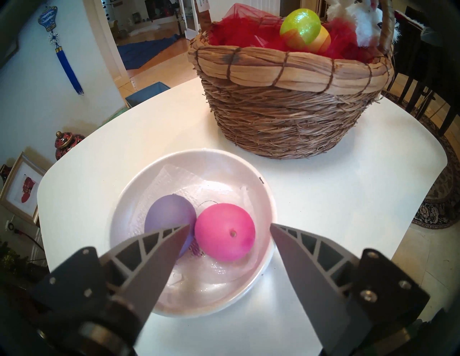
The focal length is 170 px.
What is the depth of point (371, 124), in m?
0.255
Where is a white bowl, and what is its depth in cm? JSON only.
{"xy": [213, 164], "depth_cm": 17.6}
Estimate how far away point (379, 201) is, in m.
0.180
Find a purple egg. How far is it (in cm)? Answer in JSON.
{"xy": [171, 212], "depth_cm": 12.9}
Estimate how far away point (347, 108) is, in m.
0.146
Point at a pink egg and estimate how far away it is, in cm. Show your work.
Position in the image: (224, 226)
Edges: (194, 232), (255, 232)
Size in pixels = 255 - 194 = 61 px
Real size ~ 4.2 cm
Distance from the camera = focal length * real size / size in pixels = 170 * 4.2 / 61 = 11.7 cm
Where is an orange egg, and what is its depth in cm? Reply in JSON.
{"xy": [321, 42], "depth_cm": 15.5}
